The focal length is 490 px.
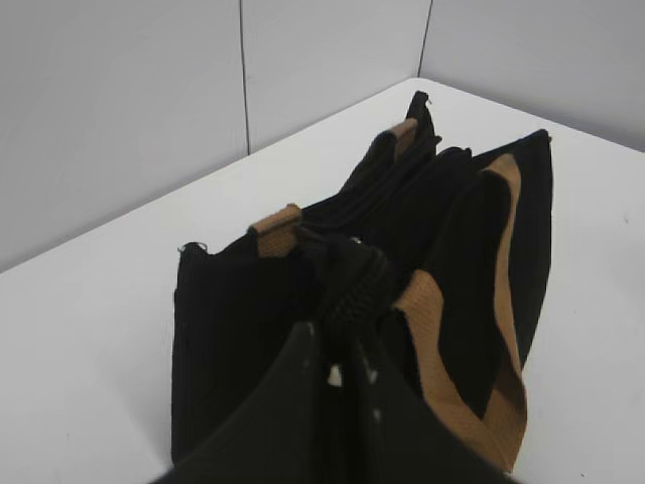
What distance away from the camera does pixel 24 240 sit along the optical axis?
1.550 ft

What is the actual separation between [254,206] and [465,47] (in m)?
0.470

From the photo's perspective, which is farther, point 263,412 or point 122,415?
point 122,415

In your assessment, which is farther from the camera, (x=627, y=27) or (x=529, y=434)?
(x=627, y=27)

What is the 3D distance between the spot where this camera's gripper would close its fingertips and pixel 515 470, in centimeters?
25.9

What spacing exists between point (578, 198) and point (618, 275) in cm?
12.4

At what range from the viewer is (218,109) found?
57.3 centimetres

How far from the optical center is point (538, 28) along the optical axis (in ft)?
2.311

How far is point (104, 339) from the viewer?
0.397 metres

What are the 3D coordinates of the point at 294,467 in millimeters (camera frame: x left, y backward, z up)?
(4, -65, -31)

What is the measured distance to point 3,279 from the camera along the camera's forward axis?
1.471 feet

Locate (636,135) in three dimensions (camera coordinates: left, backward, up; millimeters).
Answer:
(-428, -683, 123)

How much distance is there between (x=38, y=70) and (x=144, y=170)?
0.148 metres

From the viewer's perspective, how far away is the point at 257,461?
6.6 cm

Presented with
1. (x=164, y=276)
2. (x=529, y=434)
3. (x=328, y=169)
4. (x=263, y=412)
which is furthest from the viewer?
(x=328, y=169)

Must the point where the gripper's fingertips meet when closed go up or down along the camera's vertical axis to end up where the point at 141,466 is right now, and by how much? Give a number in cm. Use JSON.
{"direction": "down", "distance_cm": 12.1}

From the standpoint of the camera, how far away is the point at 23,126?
0.427m

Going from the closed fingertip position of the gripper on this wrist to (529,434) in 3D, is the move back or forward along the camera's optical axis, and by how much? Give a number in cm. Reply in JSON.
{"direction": "forward", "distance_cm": 21.5}

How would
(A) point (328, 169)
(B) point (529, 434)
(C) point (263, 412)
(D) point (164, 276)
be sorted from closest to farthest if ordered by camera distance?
(C) point (263, 412) → (B) point (529, 434) → (D) point (164, 276) → (A) point (328, 169)

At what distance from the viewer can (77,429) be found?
0.336 meters

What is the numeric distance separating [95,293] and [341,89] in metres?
0.449

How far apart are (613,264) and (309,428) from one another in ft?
1.575

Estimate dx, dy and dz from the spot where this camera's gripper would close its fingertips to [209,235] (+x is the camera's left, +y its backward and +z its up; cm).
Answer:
(11.7, -38.0, 2.2)

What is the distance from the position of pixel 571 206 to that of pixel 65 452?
1.698 ft

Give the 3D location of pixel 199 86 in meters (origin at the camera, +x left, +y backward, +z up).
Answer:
(0.134, -0.538, 0.150)

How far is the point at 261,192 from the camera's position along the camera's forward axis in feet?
1.844
